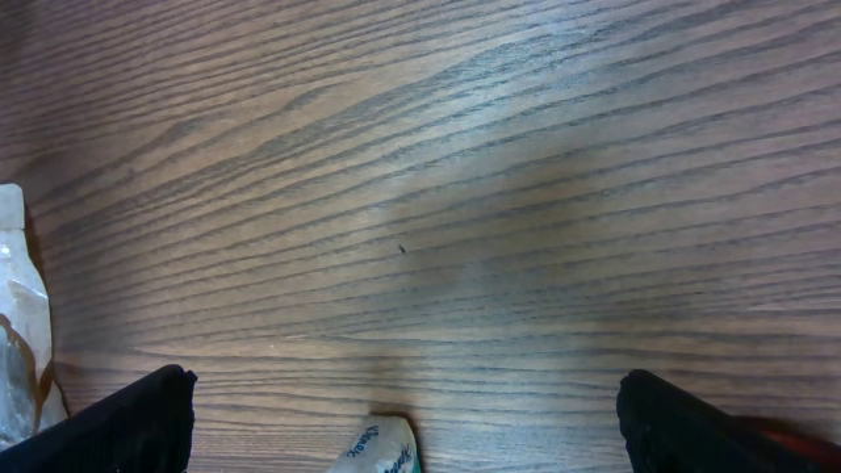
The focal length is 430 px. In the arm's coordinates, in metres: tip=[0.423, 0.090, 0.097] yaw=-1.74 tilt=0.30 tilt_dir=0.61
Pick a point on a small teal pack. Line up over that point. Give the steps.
Small teal pack: pixel (381, 452)
Spot straight below the gripper: (467, 265)
Gap right in the picture ≈ -0.033 m
Gap up in the picture ≈ -0.083 m
Picture right, in the arm's axes = (cos(yaw), sin(yaw)) = (cos(-1.74), sin(-1.74)) = (-0.168, -0.986)
Picture up, in the arm's axes = (-sin(yaw), cos(yaw)) = (0.986, -0.168)
Move = gap right × picture right + gap up × picture up = -0.033 × (-0.168, -0.986) + (-0.083) × (0.986, -0.168) = (-0.076, 0.046) m
Goal = tip + move = (0.423, 0.090) + (-0.076, 0.046) = (0.347, 0.136) m
Distance to move = √((-0.076)² + 0.046²) = 0.089 m
Lined up to begin with (within 0.02 m)? 0.089 ≥ 0.02, so no
